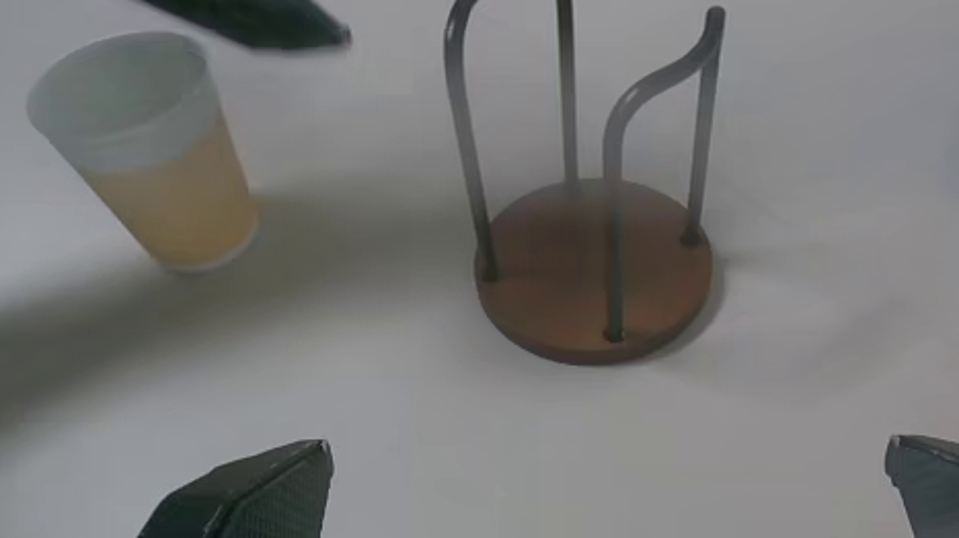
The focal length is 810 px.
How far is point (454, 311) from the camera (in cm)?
35.5
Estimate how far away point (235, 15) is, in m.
0.227
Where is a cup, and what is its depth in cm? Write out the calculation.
Position in the image: (167, 196)
Edges: (103, 199), (217, 95)
Size in the image = √((217 − 103)² + (199 − 95)²) = 154 px
Physical size ≈ 6.7 cm
Depth = focal length × physical size ÷ size in the image = 810 × 6.7 ÷ 154 = 35.2 cm
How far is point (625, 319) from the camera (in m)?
0.340
